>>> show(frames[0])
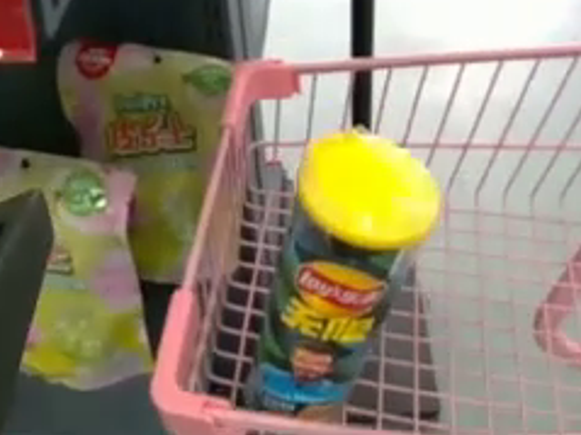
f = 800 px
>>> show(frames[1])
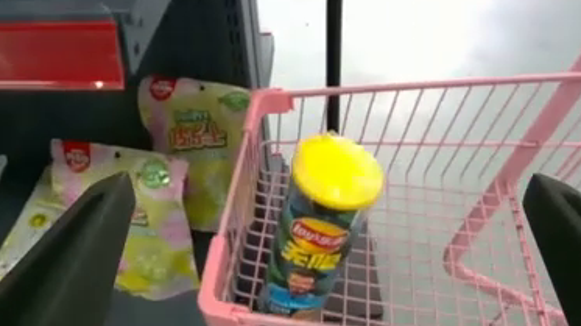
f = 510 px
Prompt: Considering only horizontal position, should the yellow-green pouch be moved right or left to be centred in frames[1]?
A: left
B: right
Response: B

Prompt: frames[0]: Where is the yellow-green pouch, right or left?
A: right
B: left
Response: B

